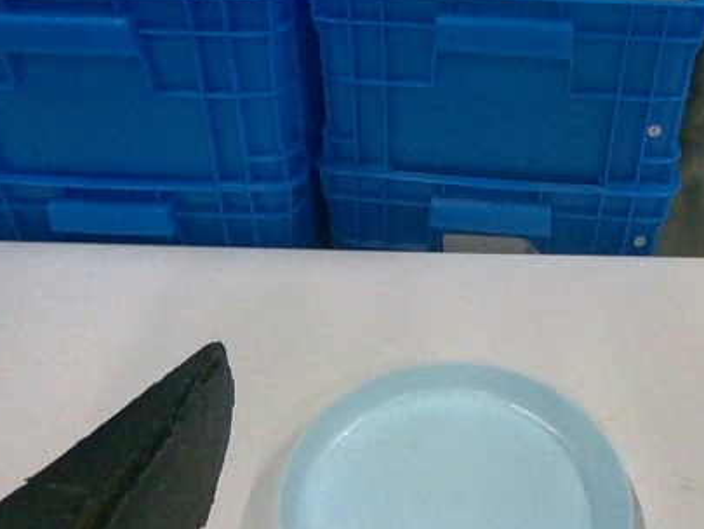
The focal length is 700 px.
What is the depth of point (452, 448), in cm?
41.2
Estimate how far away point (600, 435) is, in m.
0.41
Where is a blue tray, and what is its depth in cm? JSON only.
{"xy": [454, 495], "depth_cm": 38.3}
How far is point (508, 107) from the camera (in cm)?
56.9
